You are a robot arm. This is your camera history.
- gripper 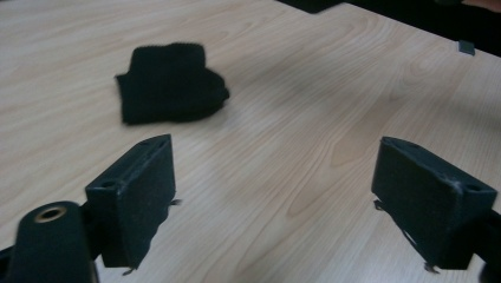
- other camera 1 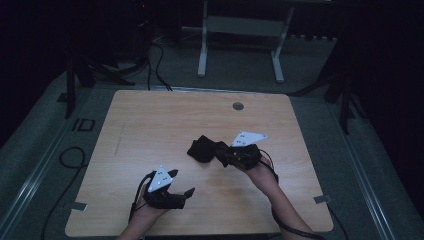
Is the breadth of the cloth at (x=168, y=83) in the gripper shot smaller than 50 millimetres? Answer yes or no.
No.
